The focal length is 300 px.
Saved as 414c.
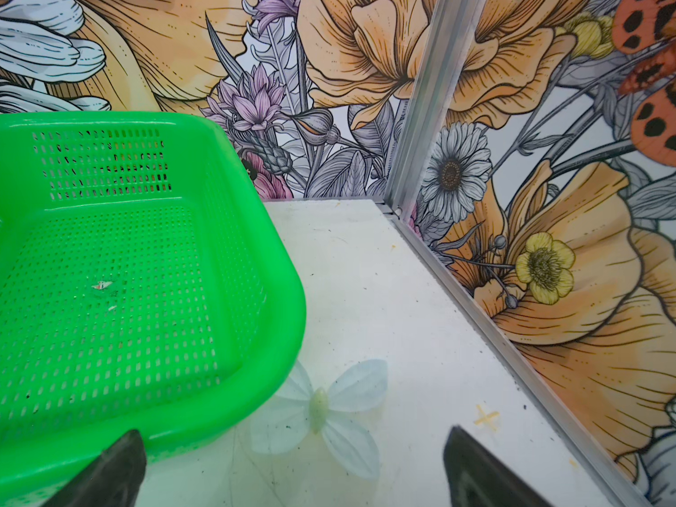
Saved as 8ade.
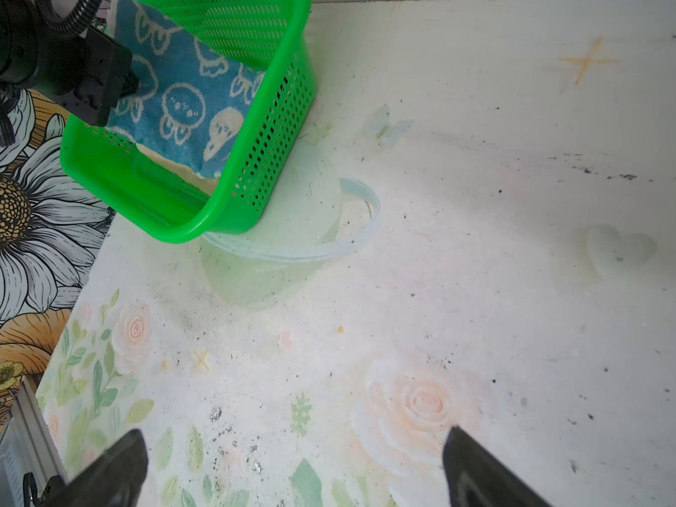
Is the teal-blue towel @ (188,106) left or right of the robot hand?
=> left
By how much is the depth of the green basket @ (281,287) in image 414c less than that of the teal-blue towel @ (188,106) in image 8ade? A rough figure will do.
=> 17 cm
